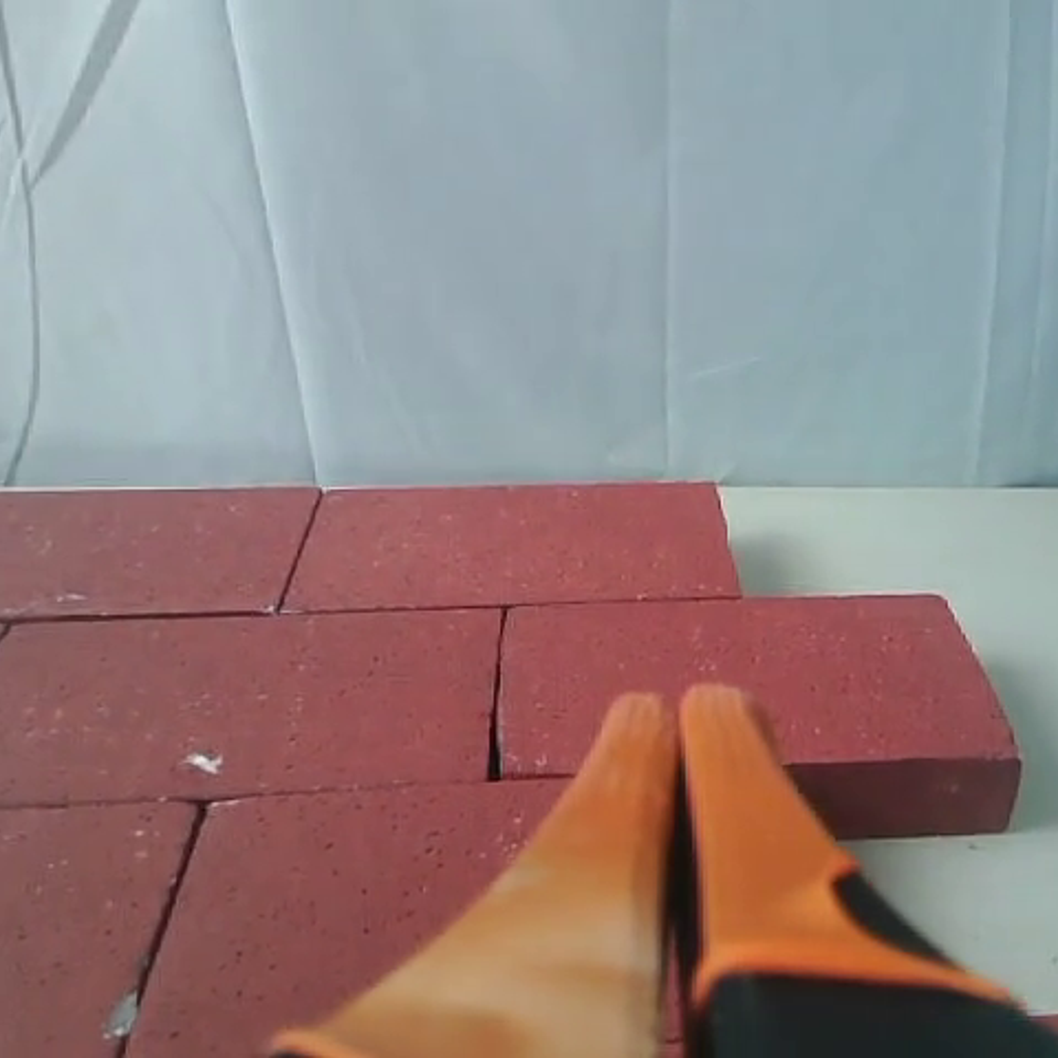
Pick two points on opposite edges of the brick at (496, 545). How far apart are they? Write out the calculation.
Actual size ≈ 23.1 cm
Opposite edges: (305, 551), (726, 539)
Size in pixels = √((726 - 305)² + (551 - 539)²) = 421 px
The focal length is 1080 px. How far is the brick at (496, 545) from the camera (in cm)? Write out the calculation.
Depth = focal length · actual size / size in pixels = 1080 · 23.1 / 421 = 59.3 cm
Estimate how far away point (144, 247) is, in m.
0.673
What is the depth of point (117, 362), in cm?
71.1
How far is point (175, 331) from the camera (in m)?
0.701
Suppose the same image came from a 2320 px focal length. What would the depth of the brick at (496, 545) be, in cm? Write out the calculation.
Depth = focal length · actual size / size in pixels = 2320 · 23.1 / 421 = 127.3 cm
